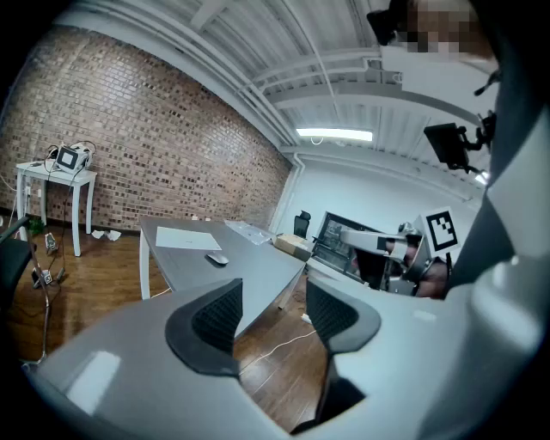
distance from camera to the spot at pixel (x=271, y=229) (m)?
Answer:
3.564 m
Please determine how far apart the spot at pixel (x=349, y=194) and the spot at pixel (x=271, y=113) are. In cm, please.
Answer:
246.3 cm
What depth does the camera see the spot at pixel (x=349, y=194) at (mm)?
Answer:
2864 mm
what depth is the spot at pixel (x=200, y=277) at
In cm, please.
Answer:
39.2 cm
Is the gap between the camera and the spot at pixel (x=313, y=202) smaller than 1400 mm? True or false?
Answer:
false
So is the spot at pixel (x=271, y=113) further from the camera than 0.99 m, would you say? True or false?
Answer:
true
